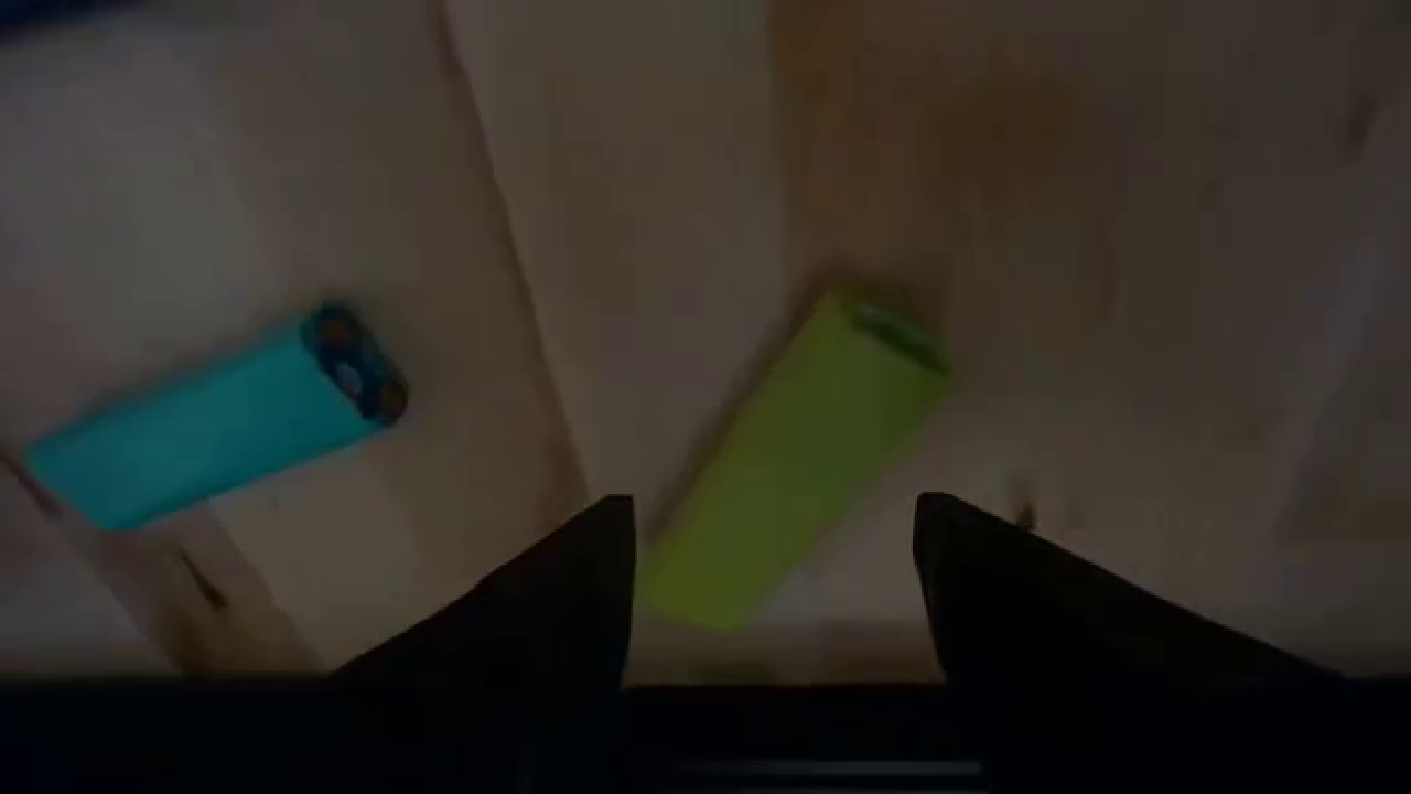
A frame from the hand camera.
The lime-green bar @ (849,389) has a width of 3 cm.
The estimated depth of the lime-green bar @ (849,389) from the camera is 12 cm.
